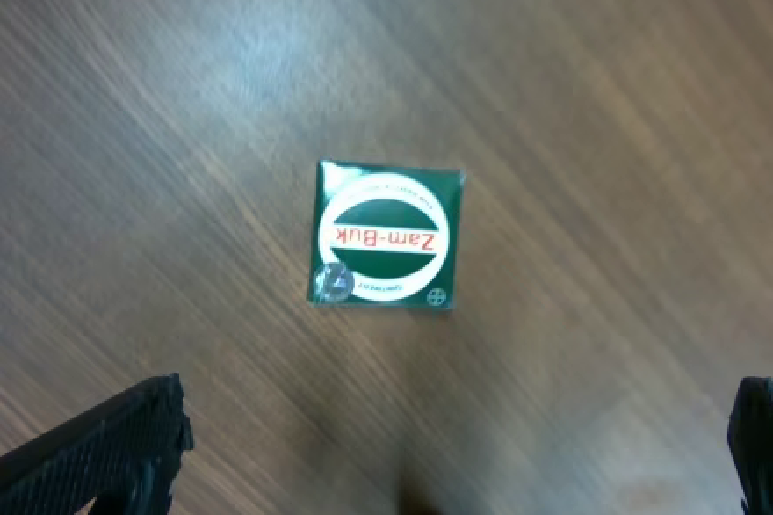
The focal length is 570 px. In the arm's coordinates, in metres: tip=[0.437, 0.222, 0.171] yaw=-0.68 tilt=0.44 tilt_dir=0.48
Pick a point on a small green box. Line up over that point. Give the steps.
Small green box: at (387, 208)
Going straight down, the gripper lands at: (391, 260)
Error right in the image ≈ -0.002 m
Error up in the image ≈ 0.023 m
Image right, in the arm's axes = (cos(yaw), sin(yaw)) = (cos(-0.68), sin(-0.68)) = (0.778, -0.629)
Image up, in the arm's axes = (-sin(yaw), cos(yaw)) = (0.629, 0.778)
Move = error right · image right + error up · image up = -0.002 · (0.778, -0.629) + 0.023 · (0.629, 0.778) = (0.013, 0.019) m
Target = tip + move = (0.437, 0.222) + (0.013, 0.019) = (0.450, 0.241) m
Distance to move = √(0.013² + 0.019²) = 0.023 m
Lined up already (within 0.02 m)? 0.023 ≥ 0.02, so no
